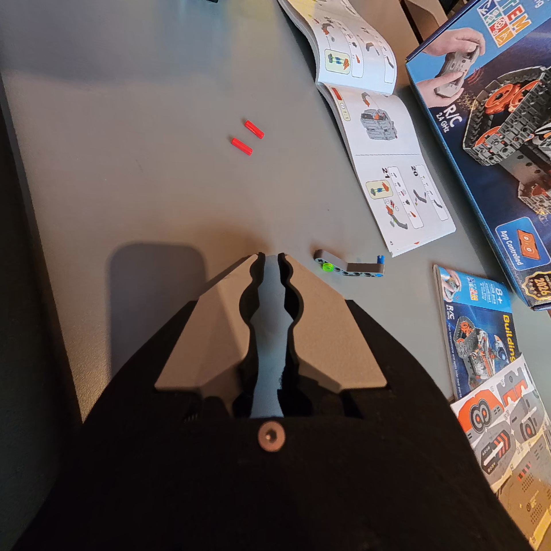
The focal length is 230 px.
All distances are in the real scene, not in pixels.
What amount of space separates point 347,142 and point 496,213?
18.5 cm

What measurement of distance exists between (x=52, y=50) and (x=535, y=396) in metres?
0.50

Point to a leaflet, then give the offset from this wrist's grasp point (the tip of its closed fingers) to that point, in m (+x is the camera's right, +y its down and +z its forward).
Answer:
(477, 328), offset (0.206, 0.067, 0.081)

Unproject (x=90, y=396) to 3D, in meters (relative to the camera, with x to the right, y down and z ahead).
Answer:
(-0.083, 0.054, 0.104)

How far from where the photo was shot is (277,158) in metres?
0.18

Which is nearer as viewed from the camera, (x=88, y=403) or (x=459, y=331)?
(x=88, y=403)

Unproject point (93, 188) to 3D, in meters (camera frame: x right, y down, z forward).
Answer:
(-0.098, -0.047, 0.124)

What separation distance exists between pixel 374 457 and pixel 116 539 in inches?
1.87

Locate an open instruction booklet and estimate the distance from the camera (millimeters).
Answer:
(372,134), 238 millimeters

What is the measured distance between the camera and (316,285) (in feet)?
0.34

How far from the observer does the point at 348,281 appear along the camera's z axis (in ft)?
0.60

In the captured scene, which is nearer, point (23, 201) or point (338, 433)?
point (338, 433)

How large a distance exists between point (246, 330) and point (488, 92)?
0.35 metres

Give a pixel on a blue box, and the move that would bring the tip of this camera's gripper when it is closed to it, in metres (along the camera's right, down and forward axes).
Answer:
(492, 134), offset (0.229, -0.135, 0.089)

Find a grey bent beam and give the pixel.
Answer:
[349, 265]

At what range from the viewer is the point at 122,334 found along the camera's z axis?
11.4 centimetres

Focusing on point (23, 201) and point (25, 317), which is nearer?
point (25, 317)

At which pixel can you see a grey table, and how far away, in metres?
[149, 149], 0.143 metres

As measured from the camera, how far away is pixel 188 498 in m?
0.04

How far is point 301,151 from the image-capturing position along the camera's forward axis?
0.20 metres

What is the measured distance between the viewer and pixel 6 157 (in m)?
0.11

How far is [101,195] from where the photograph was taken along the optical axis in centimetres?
12.5
